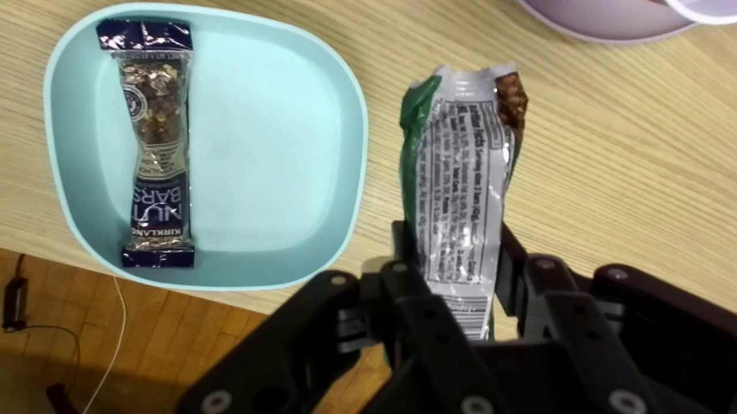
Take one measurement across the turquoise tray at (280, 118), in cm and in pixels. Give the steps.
Actual size: about 18.3 cm
Edge pixels: (47, 138), (365, 158)
Apparent size = sqrt((365 - 47)^2 + (158 - 138)^2) = 319 px
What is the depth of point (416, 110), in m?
0.138
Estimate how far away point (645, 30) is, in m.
0.293
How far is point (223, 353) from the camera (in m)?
1.333
